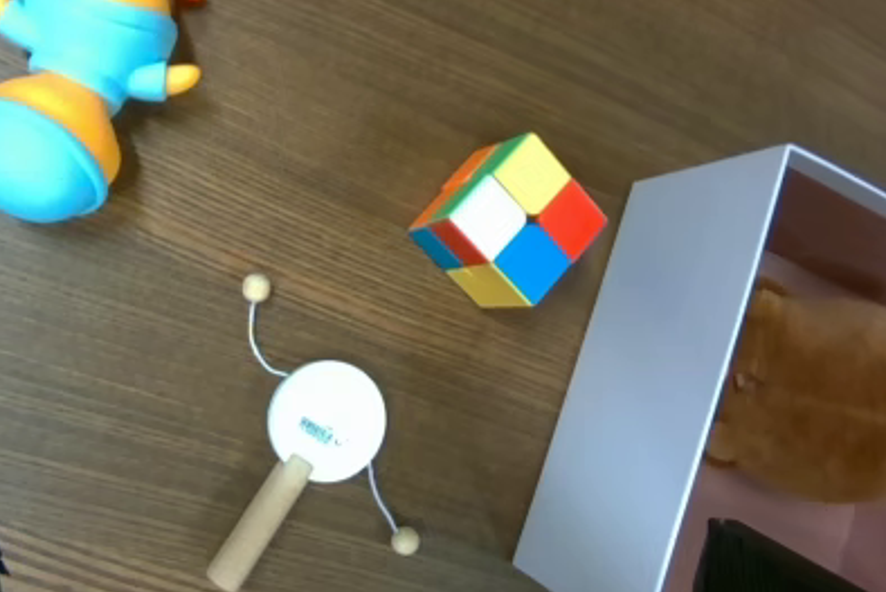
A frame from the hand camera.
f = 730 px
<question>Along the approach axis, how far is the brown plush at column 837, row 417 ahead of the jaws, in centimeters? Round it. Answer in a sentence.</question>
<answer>Measured along the approach axis, the fingertips are short of the brown plush at column 837, row 417 by 17 cm.</answer>
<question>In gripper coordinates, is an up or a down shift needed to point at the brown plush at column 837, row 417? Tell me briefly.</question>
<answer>It's down in the gripper's frame.</answer>
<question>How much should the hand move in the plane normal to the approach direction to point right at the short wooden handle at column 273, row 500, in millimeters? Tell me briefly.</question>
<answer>It's 31 mm to the left and 130 mm down.</answer>
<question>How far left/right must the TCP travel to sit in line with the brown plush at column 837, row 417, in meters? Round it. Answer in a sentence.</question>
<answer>The left-right offset of the brown plush at column 837, row 417 with respect to the end effector is 0.20 m to the right.</answer>
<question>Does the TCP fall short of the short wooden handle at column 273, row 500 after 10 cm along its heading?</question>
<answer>yes</answer>
